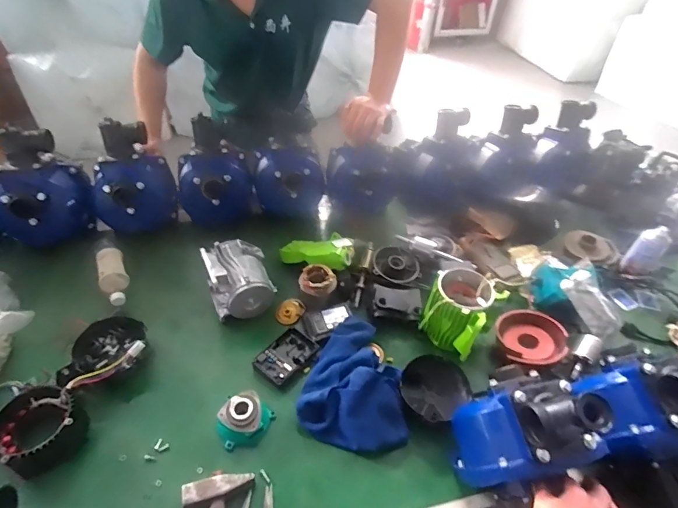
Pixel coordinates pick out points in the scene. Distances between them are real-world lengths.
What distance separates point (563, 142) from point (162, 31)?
1.230 meters

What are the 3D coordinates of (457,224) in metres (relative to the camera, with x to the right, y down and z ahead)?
(0.363, -0.090, 1.251)

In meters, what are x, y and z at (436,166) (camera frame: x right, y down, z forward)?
(0.290, -0.258, 1.213)

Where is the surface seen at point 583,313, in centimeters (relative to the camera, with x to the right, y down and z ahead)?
(57.1, 13.8, 95.7)

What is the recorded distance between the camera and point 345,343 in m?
0.901

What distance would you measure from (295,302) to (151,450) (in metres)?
0.441

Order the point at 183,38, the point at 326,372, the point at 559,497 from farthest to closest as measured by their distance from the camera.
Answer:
the point at 183,38 > the point at 326,372 > the point at 559,497

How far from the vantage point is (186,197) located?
1.149m

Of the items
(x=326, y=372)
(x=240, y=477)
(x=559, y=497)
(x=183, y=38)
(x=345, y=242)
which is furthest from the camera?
(x=183, y=38)

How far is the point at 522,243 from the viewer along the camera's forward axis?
46.73 inches

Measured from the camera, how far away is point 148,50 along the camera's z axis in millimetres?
1203

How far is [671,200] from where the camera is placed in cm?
135.3

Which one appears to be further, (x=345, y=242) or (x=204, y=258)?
(x=345, y=242)

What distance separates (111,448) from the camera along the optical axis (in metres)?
0.775

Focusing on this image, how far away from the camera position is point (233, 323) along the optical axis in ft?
3.312

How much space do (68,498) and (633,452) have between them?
3.226ft

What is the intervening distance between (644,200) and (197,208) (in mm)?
1337

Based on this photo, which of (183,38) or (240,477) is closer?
(240,477)

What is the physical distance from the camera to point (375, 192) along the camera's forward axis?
115.3 cm

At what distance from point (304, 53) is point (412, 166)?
0.449 meters

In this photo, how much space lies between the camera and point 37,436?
2.497 ft

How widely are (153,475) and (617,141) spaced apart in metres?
1.552

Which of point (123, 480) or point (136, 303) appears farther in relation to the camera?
point (136, 303)
